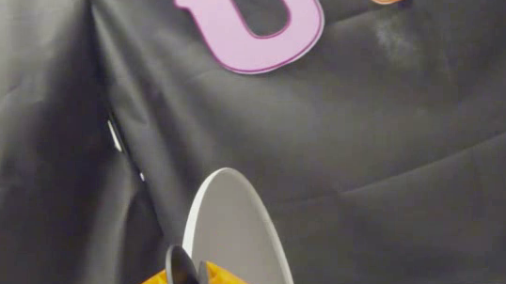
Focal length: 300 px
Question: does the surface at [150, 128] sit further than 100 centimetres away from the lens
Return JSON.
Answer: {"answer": false}

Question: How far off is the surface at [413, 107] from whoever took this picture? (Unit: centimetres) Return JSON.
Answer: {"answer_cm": 48.6}

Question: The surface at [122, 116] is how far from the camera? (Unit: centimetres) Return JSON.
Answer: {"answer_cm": 57.5}

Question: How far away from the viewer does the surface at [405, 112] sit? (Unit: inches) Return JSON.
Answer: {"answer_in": 19.3}

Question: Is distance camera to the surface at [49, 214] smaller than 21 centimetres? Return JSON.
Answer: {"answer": false}

